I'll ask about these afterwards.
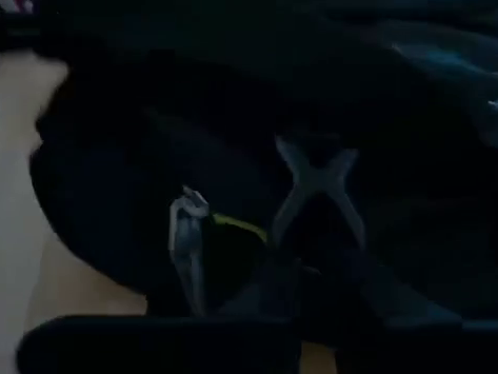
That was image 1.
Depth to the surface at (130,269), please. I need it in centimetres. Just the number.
19.5
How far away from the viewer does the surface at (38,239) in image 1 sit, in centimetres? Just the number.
24.9
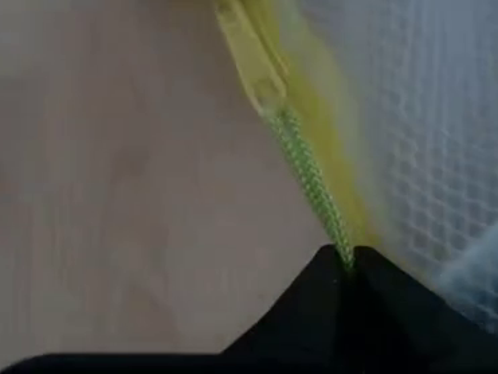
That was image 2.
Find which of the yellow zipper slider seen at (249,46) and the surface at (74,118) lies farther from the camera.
surface at (74,118)
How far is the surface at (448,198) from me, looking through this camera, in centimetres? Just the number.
11.5
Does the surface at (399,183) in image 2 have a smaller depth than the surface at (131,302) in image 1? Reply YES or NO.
YES
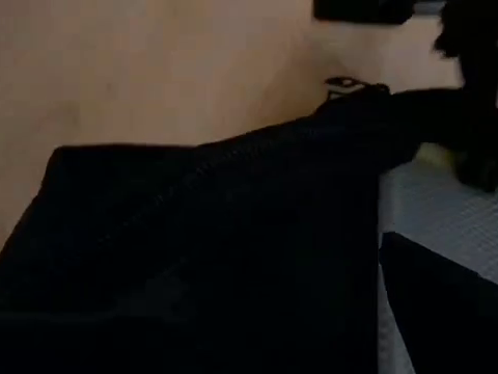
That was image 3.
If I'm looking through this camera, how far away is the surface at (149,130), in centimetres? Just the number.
15.4
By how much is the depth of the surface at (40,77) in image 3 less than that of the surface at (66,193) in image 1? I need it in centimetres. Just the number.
4.8
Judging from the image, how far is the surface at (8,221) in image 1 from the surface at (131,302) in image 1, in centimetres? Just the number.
12.1
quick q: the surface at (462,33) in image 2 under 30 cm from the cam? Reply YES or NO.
YES
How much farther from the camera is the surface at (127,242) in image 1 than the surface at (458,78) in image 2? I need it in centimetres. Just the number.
7.2
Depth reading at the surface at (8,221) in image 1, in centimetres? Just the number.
26.1
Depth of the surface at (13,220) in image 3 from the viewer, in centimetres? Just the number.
13.0
